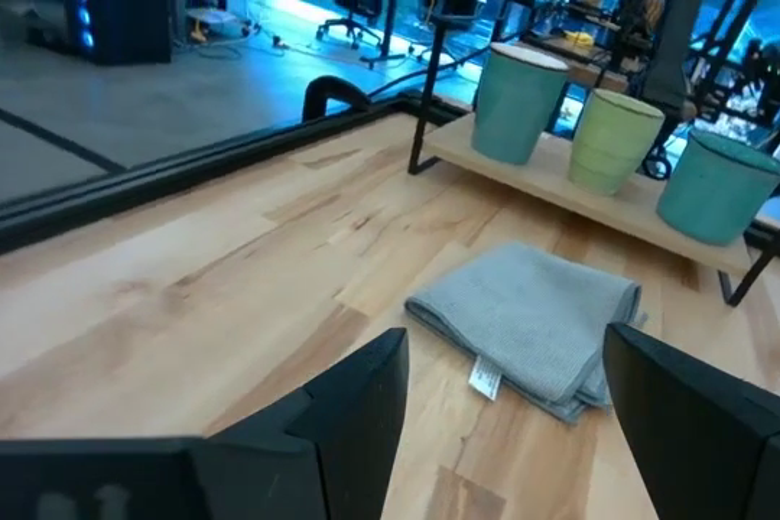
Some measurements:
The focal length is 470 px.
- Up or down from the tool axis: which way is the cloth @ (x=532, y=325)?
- Down.
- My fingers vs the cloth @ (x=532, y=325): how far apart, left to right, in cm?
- 4.4 cm to the right.
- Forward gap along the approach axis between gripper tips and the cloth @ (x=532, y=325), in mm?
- 232 mm.
